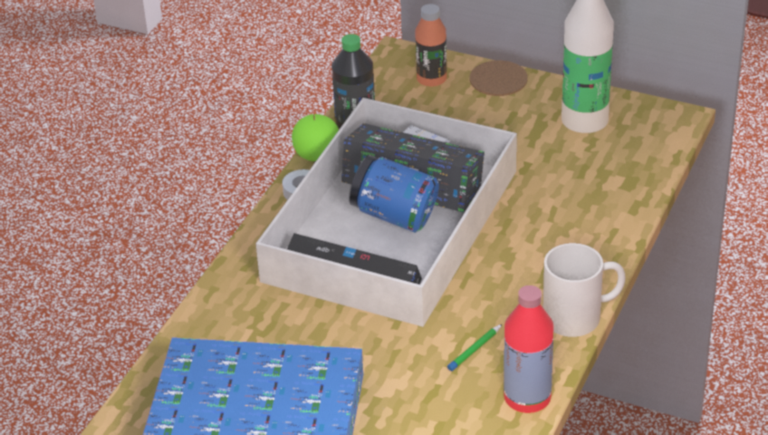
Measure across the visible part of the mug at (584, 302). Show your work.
Physical size: about 12.6 cm
Opposite edges: (584, 245), (584, 334)
Apparent size = 334 - 245 = 89 px
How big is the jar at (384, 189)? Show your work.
Physical size: about 12.3 cm
Opposite edges: (354, 177), (432, 208)
Apparent size = sqrt((432 - 354)^2 + (208 - 177)^2) = 84 px
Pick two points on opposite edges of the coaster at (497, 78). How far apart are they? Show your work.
Physical size: about 9.5 cm
Opposite edges: (470, 78), (527, 78)
Apparent size = 527 - 470 = 57 px
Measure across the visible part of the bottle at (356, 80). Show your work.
Physical size: about 6.6 cm
Opposite edges: (332, 82), (374, 79)
Apparent size = sqrt((374 - 332)^2 + (82 - 79)^2) = 42 px
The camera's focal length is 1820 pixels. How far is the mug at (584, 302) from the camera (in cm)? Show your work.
Distance = focal length * physical size / apparent size = 1820 * 12.6 / 89 = 257.7 cm
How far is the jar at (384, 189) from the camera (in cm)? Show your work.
Distance = focal length * physical size / apparent size = 1820 * 12.3 / 84 = 266.5 cm
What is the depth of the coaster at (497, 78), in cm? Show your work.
Distance = focal length * physical size / apparent size = 1820 * 9.5 / 57 = 303.3 cm
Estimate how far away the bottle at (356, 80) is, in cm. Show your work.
Distance = focal length * physical size / apparent size = 1820 * 6.6 / 42 = 286.0 cm
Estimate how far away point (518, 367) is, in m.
2.40
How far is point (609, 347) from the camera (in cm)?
352.6
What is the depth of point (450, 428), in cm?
243.7
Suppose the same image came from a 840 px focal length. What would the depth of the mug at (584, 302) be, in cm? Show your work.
Distance = focal length * physical size / apparent size = 840 * 12.6 / 89 = 118.9 cm
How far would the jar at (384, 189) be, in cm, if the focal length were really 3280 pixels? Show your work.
Distance = focal length * physical size / apparent size = 3280 * 12.3 / 84 = 480.3 cm
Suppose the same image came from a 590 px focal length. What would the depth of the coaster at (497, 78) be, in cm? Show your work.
Distance = focal length * physical size / apparent size = 590 * 9.5 / 57 = 98.3 cm
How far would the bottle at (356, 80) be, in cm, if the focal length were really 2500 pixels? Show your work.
Distance = focal length * physical size / apparent size = 2500 * 6.6 / 42 = 392.9 cm
